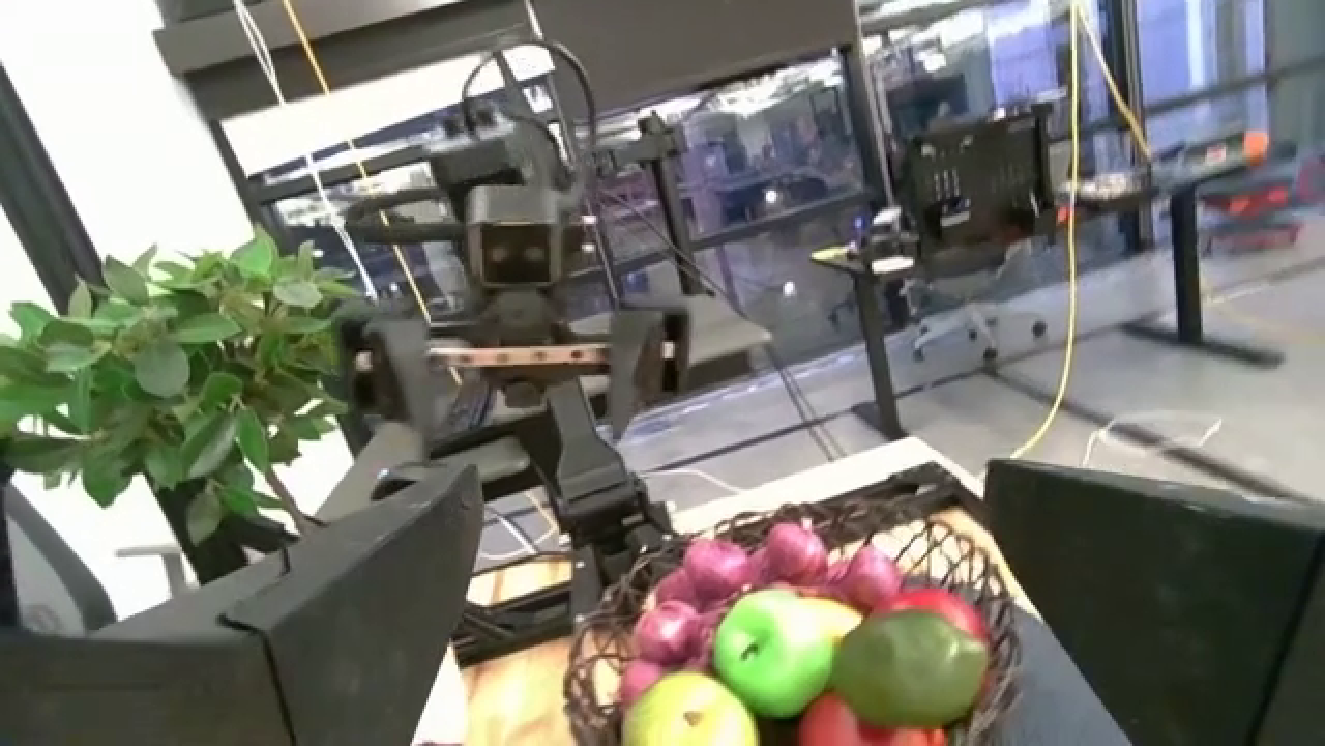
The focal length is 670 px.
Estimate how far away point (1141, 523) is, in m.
0.08
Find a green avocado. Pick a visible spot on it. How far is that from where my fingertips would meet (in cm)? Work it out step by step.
Where the fingertips would meet: at (739, 487), depth: about 10.9 cm
Green avocado: at (907, 662), depth: about 35.1 cm
Ahead = object depth - fingertip depth = 35.1 - 10.9 = 24.2 cm
Right of the fingertips: about 11.2 cm
Down from the fingertips: about 13.4 cm
Total distance = sqrt(ahead^2 + right^2 + down^2) = sqrt(24.2^2 + 11.2^2 + 13.4^2) = 29.8 cm
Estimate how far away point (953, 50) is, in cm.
364.7
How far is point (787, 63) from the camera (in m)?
3.46
